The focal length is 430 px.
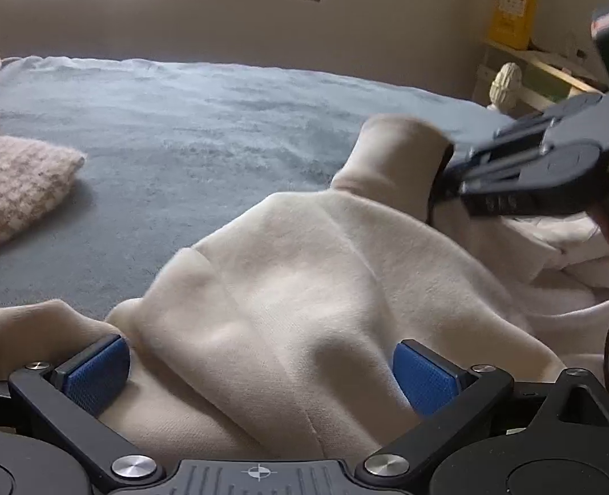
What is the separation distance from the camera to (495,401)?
0.282 feet

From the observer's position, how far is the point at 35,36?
3.409ft

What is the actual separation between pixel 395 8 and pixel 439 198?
1464 mm

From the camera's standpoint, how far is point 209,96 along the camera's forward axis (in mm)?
553

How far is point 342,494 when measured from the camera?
6.0 centimetres

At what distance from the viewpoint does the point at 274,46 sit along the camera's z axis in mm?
1358

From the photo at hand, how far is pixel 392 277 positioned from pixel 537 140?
0.15 metres

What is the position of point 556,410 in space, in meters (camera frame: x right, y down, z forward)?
(0.057, 0.036, 0.078)

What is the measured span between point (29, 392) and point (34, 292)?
168 millimetres

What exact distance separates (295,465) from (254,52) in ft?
4.81

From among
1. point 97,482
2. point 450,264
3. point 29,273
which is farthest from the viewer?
point 29,273

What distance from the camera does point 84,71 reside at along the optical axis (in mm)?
569

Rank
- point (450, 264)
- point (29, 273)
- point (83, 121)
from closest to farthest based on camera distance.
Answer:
point (450, 264) < point (29, 273) < point (83, 121)

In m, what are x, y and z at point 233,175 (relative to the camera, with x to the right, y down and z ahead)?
(-0.064, -0.065, 0.381)

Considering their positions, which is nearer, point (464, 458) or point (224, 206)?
point (464, 458)

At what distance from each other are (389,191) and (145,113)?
1.158 feet

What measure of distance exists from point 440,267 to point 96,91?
511 mm

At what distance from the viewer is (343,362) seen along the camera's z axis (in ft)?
0.46

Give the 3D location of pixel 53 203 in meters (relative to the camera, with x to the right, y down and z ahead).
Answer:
(-0.181, -0.032, 0.271)

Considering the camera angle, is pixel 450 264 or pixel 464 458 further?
pixel 450 264

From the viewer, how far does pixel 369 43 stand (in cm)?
145.4

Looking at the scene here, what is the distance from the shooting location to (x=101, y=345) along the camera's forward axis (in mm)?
119

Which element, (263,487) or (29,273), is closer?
(263,487)
